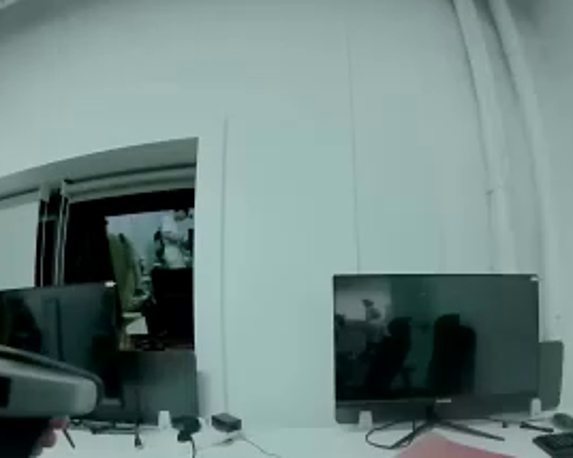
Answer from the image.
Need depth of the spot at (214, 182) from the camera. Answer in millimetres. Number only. 1175
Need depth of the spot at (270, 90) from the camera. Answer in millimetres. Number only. 1280
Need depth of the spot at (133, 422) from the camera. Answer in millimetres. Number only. 894
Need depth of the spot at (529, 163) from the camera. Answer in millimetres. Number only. 1131
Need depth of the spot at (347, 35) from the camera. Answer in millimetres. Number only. 1346
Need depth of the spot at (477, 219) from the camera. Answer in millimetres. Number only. 1106
